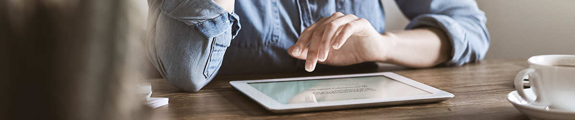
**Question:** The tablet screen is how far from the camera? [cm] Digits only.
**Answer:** 55.9

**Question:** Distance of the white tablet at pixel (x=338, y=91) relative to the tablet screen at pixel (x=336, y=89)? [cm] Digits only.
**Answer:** 1.5

